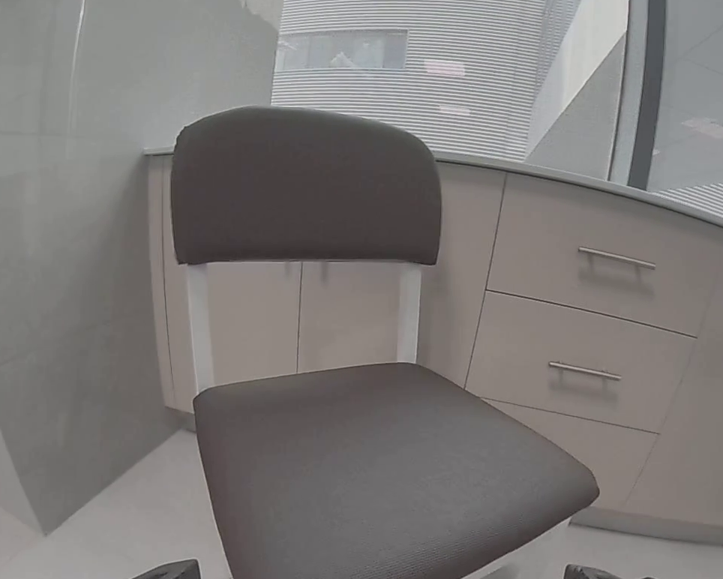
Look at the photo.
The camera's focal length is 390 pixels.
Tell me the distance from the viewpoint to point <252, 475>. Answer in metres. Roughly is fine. Point <252, 475> sits about 0.30 m away.
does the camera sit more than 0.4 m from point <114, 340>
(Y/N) Y
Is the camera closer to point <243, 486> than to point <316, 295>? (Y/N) Y
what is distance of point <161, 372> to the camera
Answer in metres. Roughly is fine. About 0.97 m from the camera.
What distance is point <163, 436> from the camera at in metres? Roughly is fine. It's about 1.00 m away.
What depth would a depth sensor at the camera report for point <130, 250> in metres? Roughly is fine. I'd say 0.85 m.
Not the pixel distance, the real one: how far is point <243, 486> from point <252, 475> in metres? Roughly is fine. 0.02 m
